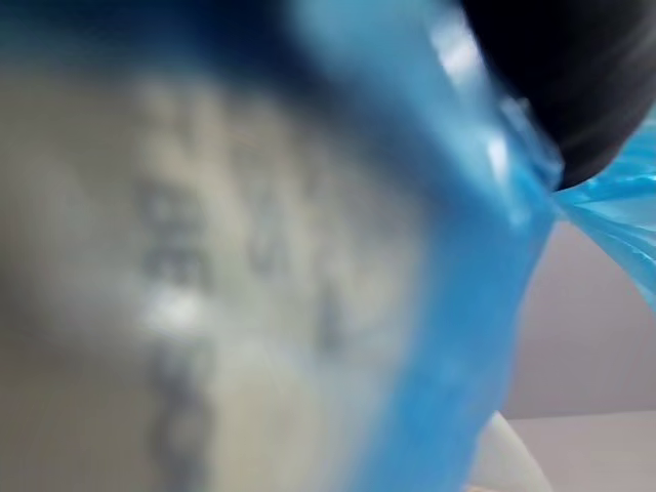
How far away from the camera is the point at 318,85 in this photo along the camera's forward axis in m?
0.10

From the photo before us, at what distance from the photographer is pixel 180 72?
0.11 m

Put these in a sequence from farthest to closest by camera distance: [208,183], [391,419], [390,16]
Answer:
[391,419]
[208,183]
[390,16]

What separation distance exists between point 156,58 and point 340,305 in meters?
0.12

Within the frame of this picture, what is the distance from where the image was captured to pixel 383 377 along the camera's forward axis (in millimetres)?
174

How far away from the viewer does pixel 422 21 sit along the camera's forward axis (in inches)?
3.63

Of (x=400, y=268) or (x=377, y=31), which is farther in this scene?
(x=400, y=268)

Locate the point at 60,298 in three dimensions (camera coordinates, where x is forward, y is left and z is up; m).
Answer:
(0.119, 0.106, -0.016)

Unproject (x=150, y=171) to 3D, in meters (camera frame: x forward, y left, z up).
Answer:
(0.133, 0.080, 0.036)

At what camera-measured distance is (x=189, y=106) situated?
11.6cm

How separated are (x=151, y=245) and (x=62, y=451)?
0.09 m

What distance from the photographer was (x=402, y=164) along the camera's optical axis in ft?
0.38

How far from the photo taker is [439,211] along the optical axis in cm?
12.9

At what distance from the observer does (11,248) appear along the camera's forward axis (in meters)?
0.11

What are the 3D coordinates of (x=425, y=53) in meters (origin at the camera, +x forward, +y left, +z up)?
(0.096, -0.028, 0.063)

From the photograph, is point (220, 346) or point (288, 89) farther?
point (220, 346)

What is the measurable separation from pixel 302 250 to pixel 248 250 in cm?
3.0

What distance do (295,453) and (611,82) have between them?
170 mm

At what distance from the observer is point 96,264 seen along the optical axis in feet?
0.48

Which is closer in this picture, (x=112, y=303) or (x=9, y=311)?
(x=9, y=311)

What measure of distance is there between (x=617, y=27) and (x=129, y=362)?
0.669 ft

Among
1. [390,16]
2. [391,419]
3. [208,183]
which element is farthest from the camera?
[391,419]

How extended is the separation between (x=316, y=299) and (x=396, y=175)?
72 millimetres
